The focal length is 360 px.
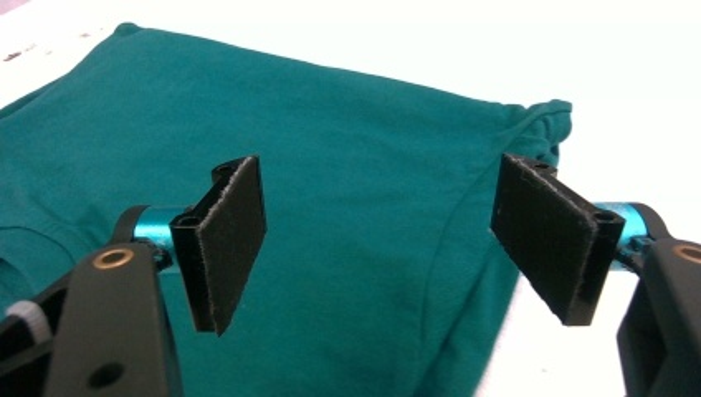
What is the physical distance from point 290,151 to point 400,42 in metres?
0.133

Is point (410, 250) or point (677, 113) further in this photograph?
point (677, 113)

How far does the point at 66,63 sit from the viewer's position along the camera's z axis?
33.6 centimetres

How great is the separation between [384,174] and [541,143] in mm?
78

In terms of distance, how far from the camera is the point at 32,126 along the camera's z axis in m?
0.256

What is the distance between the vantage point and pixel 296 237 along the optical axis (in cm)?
17.5

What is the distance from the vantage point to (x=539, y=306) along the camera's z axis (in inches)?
5.61

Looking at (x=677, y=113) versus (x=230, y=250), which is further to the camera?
(x=677, y=113)

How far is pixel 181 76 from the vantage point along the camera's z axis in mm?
273

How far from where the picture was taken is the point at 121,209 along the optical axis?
0.197m

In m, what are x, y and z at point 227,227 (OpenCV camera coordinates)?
(-0.030, 0.007, 0.088)

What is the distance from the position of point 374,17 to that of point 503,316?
0.259 m

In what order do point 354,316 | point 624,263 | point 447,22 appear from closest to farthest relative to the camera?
point 624,263 < point 354,316 < point 447,22

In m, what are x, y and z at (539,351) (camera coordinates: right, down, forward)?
(0.071, 0.057, 0.133)

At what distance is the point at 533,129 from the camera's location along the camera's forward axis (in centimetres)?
17.8

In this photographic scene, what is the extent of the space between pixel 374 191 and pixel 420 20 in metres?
0.179

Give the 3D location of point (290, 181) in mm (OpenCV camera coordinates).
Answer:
(-33, -10, 198)

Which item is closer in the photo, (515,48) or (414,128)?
(414,128)

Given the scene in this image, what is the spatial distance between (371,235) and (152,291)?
0.384 ft

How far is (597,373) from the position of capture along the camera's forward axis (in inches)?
4.96

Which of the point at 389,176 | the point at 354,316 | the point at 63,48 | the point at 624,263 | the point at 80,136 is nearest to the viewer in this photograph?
the point at 624,263

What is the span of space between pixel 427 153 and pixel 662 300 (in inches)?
5.57

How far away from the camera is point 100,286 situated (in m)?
0.063
